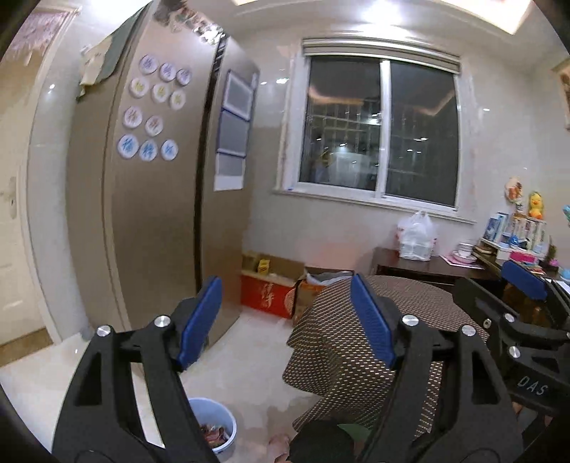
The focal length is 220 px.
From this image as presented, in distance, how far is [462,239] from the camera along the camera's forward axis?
4.006 feet

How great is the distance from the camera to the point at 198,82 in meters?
0.724

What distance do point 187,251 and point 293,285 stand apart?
2.645 ft

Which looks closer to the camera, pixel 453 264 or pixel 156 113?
pixel 156 113

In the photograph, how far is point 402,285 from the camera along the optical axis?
0.694 metres

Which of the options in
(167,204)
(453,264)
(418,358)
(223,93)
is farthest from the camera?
(453,264)

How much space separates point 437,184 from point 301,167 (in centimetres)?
107.7

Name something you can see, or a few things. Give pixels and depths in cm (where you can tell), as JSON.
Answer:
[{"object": "white bag", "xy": [415, 237], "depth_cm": 117.5}, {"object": "dark sideboard", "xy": [420, 267], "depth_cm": 106.8}, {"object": "light blue trash bin", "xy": [228, 424]}, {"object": "brown dotted cloth", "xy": [356, 338], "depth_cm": 41.3}, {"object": "tall bronze fridge", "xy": [150, 214], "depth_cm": 66.2}]

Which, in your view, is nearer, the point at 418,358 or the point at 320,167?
the point at 418,358

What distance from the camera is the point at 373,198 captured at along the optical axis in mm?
1487

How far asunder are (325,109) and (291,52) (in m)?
0.599

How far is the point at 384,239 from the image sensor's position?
1436 mm

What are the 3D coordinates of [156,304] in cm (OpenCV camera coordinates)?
(-52.0, 33.8, 72.4)

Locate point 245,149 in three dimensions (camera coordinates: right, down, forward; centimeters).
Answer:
(-23.6, -40.8, 120.4)

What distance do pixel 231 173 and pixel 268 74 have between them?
1102 millimetres

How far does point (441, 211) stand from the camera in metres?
1.309

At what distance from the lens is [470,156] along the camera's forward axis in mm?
1136

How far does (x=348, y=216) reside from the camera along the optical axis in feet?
4.954
